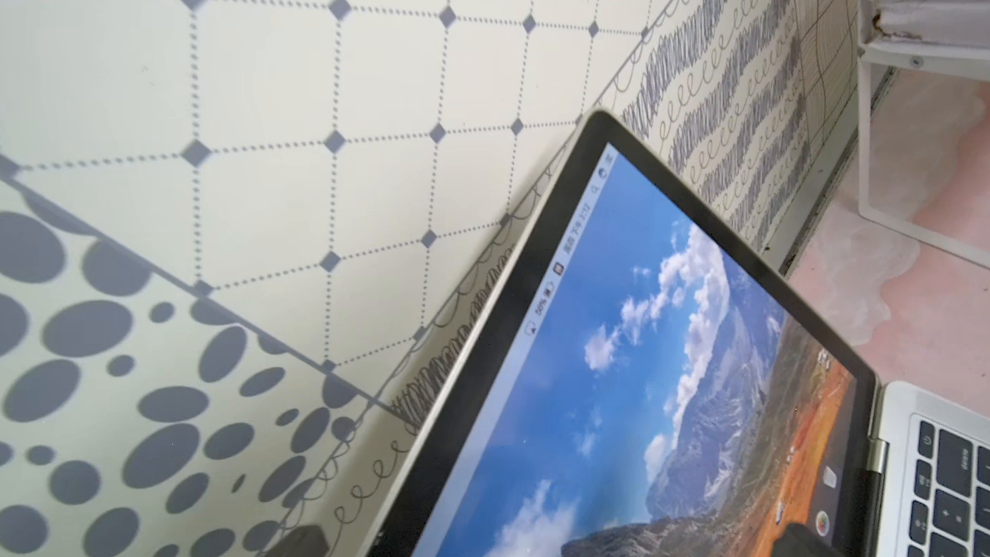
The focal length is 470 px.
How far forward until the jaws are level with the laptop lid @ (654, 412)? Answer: roughly 7 cm
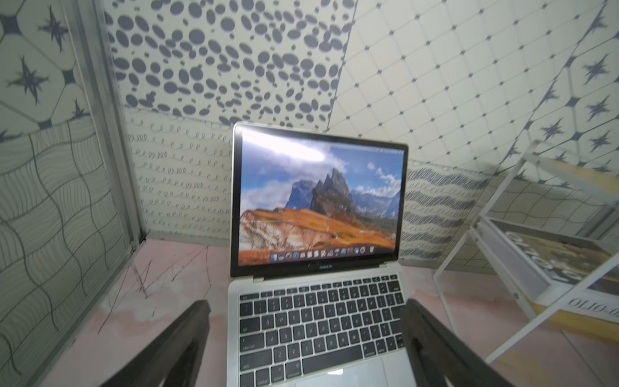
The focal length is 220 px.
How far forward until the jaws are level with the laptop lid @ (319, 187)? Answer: roughly 24 cm
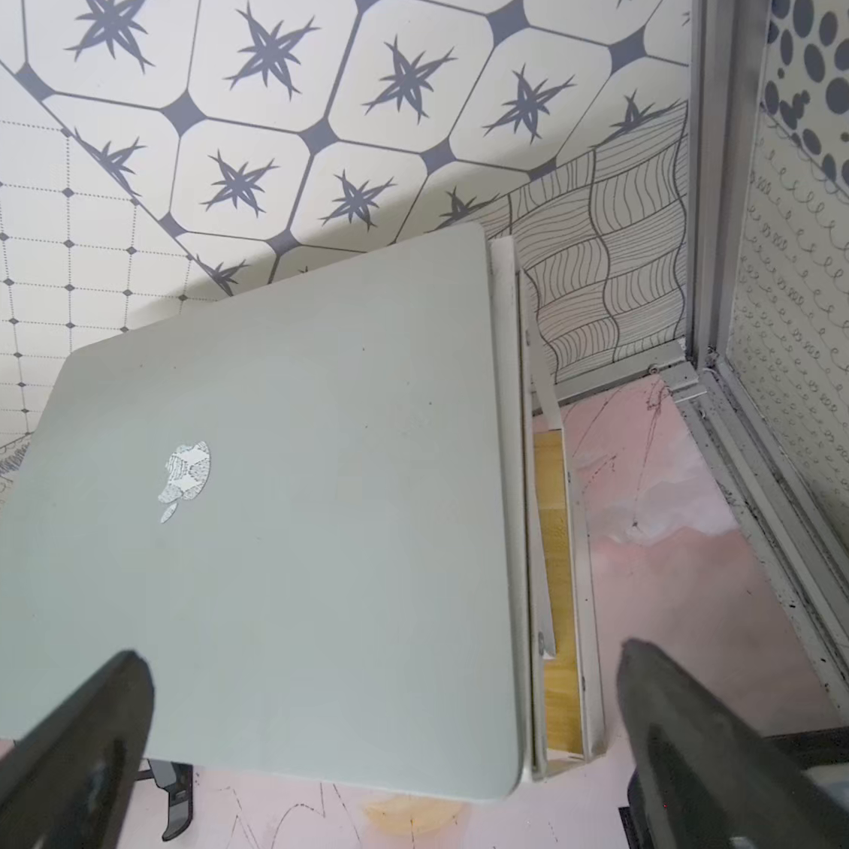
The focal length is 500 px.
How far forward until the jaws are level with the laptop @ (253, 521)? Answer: roughly 11 cm
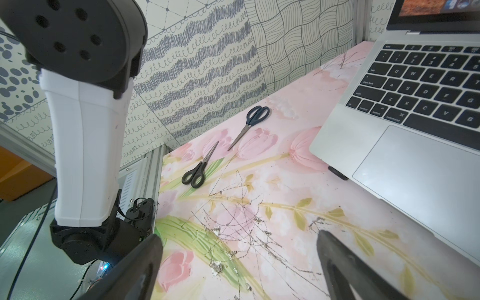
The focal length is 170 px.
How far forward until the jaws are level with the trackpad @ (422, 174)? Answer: roughly 11 cm
